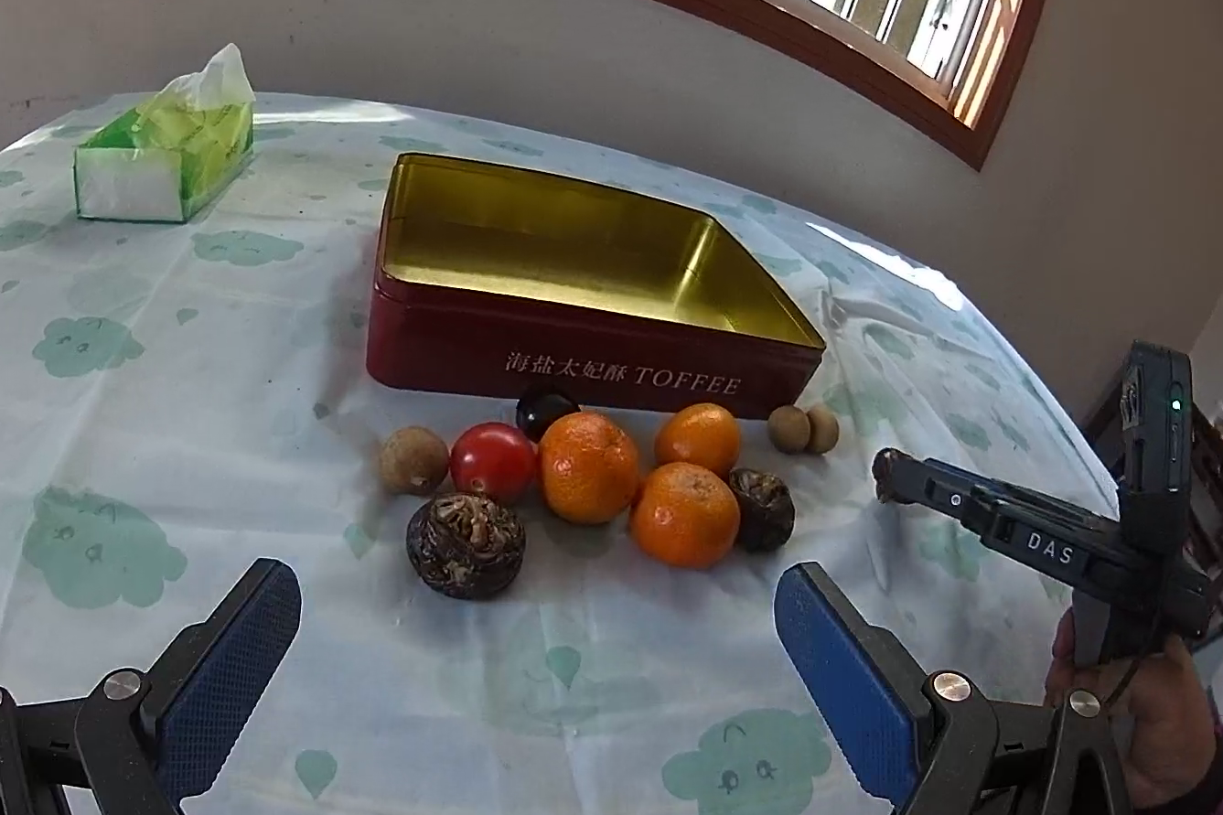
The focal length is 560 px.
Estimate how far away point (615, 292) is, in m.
0.363
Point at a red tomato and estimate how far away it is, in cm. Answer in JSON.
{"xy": [496, 463], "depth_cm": 19.3}
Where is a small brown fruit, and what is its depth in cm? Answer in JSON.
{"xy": [414, 455], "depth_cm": 18.9}
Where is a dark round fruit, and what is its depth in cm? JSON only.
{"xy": [466, 541], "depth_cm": 16.7}
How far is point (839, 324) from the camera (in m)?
0.440
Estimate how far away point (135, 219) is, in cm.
28.9
